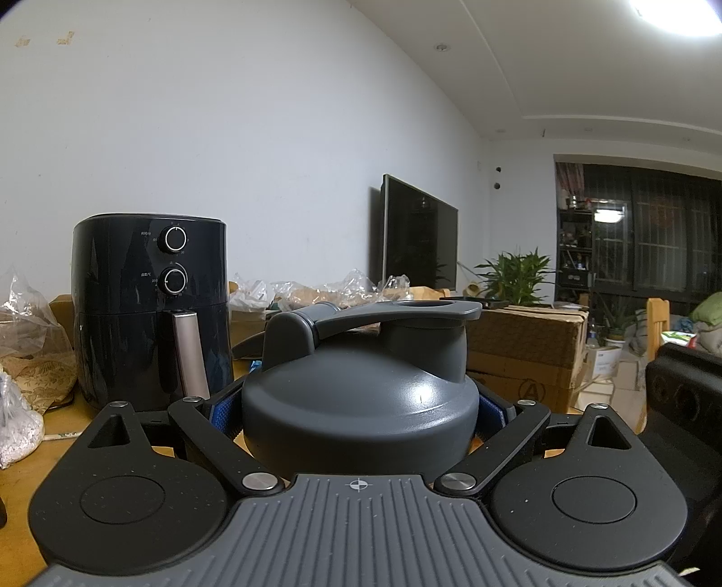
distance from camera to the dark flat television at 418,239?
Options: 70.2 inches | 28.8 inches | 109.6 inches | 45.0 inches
70.2 inches
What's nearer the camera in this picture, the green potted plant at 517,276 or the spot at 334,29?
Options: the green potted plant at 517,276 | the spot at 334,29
the spot at 334,29
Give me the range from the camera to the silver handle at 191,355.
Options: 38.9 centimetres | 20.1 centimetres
38.9 centimetres
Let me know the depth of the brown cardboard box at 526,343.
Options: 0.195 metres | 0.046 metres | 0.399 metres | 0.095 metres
0.399 metres
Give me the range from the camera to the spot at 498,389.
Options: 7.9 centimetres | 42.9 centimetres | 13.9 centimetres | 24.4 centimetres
42.9 centimetres
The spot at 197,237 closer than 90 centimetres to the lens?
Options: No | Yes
Yes
